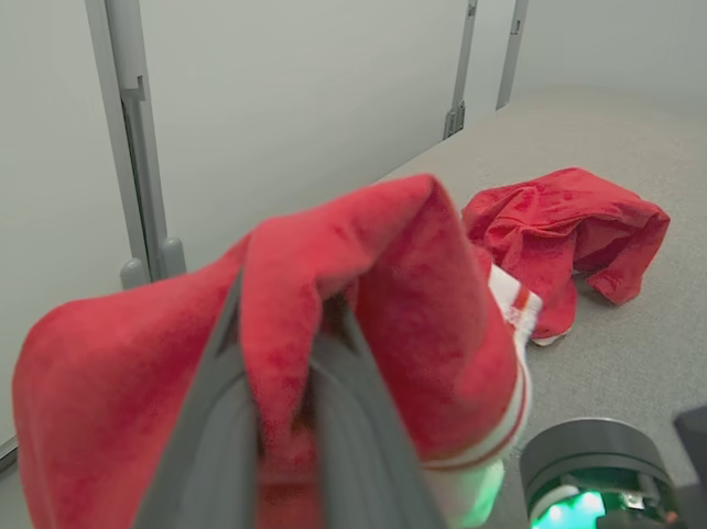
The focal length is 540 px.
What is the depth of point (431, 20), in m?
1.29
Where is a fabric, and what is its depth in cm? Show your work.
Position in the image: (559, 224)
Edges: (541, 177), (606, 297)
Size in the image = √((606 − 541)² + (297 − 177)²) = 136 px
Real size ≈ 12.5 cm
Depth = focal length × real size / size in the image = 540 × 12.5 / 136 = 49.6 cm
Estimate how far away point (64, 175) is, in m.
0.67
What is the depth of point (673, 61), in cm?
117.5
